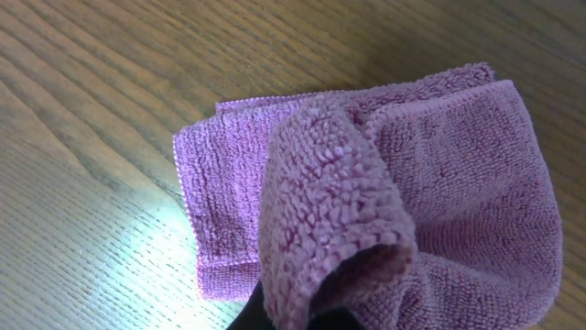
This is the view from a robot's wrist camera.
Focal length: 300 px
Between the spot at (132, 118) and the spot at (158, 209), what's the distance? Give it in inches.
2.1
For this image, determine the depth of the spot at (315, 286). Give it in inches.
2.6
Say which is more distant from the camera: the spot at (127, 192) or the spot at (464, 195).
spot at (127, 192)
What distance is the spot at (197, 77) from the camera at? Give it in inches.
6.6
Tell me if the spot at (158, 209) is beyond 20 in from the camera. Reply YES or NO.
NO
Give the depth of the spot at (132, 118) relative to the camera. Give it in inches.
6.7
